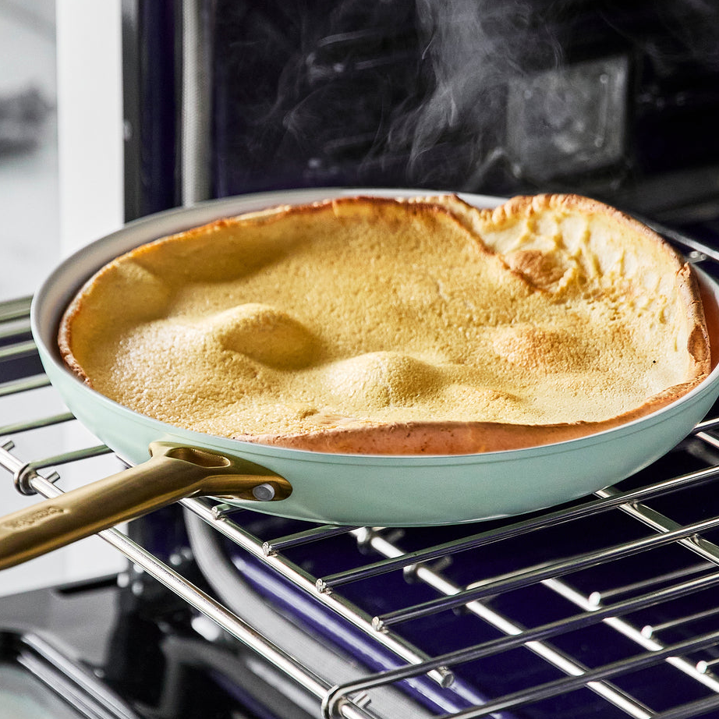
For this image, determine the depth of the frying pan located at (299, 469).
(A) 13.8 inches
(B) 28.6 inches
(C) 6.6 inches
(D) 3.2 inches
-> B
Along the camera's viewing axis, how much farther is the golden brown crust located at (386, 345) than the surface at (493, 465)?
(A) 4.8 inches
(B) 9.8 inches
-> A
Measure how far the golden brown crust located at (386, 345) and the frying pan located at (299, 469) are from each other.
(A) 5.4 inches
(B) 11.2 inches
(C) 7.7 inches
-> A
Give me the range from the camera to the surface at (529, 141).
(A) 66.4 inches
(B) 26.2 inches
(C) 105.6 inches
(D) 41.7 inches
-> D
What's the depth of the surface at (362, 236) in this frame?
(A) 68.1 inches
(B) 36.3 inches
-> B
Depth of the surface at (270, 596) from the viewer?
(A) 133.8 inches
(B) 40.0 inches
(C) 59.8 inches
(D) 89.5 inches
-> B
How long would a straight line from the surface at (362, 236) to the surface at (493, 465) be?
(A) 4.3 inches
(B) 8.6 inches
-> B
